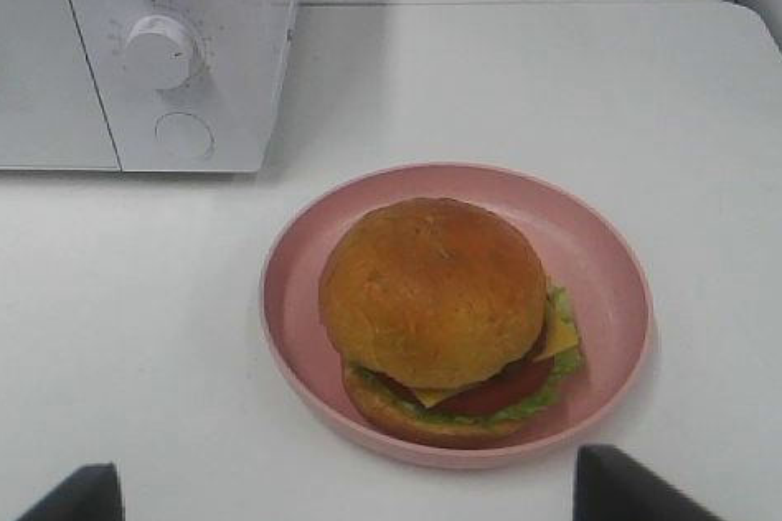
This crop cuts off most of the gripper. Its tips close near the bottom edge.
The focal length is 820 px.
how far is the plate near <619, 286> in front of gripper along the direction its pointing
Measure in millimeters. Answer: 320 millimeters
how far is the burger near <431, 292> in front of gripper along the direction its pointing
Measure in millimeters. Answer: 227 millimeters
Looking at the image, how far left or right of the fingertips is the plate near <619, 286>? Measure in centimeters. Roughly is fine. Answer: Right by 16 centimeters
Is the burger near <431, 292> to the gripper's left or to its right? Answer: Right
